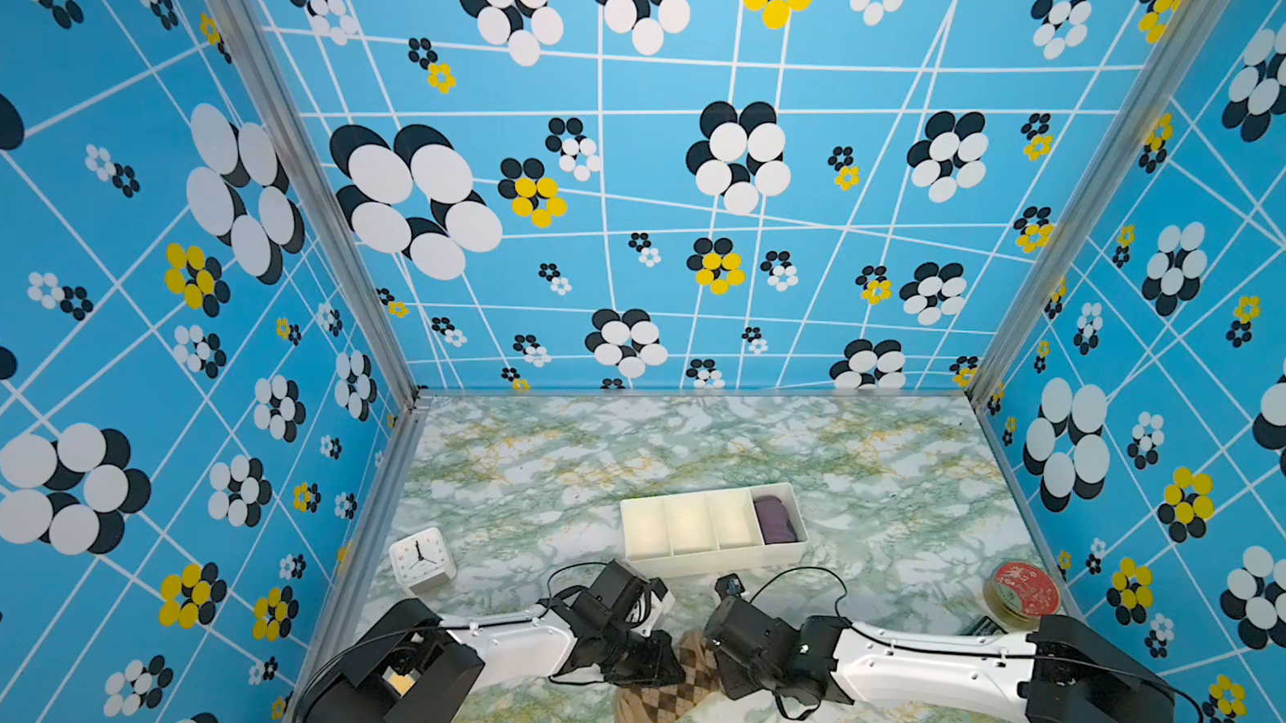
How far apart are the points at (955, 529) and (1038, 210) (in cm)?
53.6
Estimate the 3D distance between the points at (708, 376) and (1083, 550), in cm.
71.6
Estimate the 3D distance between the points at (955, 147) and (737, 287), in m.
0.390
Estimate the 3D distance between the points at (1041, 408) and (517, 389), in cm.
100.2
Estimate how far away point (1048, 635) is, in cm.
47.1
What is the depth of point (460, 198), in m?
0.950
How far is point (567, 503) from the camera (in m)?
1.064
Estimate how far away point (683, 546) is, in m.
0.997
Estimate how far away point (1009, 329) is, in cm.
110.8
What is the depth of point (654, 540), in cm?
100.0
